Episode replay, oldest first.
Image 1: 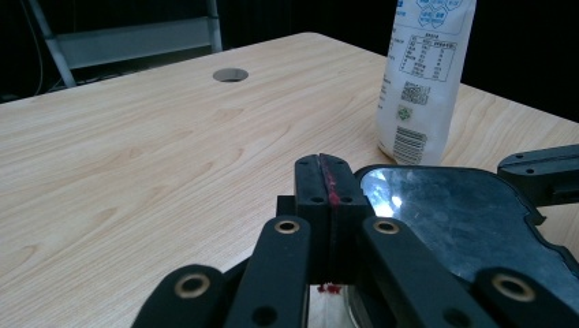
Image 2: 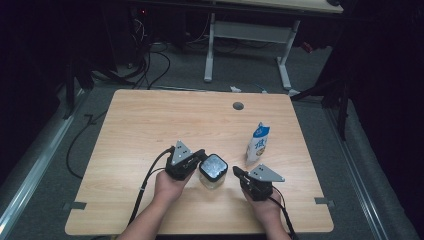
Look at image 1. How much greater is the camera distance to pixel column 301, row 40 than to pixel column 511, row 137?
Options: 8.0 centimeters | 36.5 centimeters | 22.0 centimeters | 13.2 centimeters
22.0 centimeters
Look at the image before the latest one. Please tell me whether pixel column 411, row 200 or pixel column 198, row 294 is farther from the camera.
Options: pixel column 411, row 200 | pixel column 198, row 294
pixel column 411, row 200
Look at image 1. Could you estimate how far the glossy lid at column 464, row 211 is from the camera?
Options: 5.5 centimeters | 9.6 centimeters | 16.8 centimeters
9.6 centimeters
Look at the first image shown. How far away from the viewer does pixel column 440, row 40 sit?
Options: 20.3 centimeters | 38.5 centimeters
20.3 centimeters
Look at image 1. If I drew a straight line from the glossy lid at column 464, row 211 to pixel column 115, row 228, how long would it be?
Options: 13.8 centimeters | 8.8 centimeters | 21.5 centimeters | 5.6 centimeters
21.5 centimeters
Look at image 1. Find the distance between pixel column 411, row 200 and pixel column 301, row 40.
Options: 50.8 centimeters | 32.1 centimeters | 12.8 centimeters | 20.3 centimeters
50.8 centimeters
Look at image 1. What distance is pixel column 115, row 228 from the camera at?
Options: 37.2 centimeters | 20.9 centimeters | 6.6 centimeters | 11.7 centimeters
20.9 centimeters
